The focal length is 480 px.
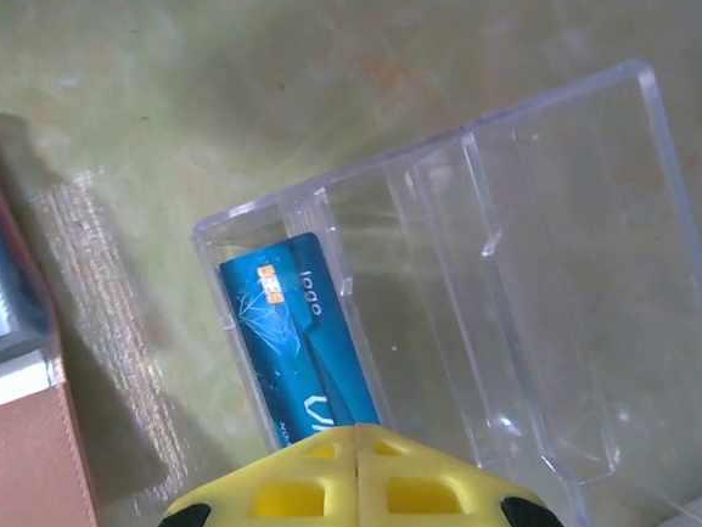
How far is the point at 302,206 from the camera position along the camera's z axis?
6.12 inches

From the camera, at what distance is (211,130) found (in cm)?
15.6

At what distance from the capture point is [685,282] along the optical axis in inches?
5.91

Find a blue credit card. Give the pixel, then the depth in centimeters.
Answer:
[301, 336], 12.5 centimeters

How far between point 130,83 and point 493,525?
163 mm

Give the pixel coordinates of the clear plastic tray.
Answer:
(526, 312)

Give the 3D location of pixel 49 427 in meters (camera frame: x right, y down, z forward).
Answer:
(-0.101, 0.055, 0.156)

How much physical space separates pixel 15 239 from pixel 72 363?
0.156 ft

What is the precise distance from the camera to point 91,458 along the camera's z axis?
0.562 feet

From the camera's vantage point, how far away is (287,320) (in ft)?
0.42

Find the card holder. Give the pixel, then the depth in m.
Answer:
(13, 458), 0.156 m

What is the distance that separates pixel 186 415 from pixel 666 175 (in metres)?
0.18

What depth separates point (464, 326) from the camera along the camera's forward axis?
155 millimetres

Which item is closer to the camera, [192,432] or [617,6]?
[617,6]

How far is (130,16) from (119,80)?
2.1 cm

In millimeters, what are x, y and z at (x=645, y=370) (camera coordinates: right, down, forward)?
(96, 35, 153)

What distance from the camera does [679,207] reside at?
5.83 inches

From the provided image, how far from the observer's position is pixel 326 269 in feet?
0.38
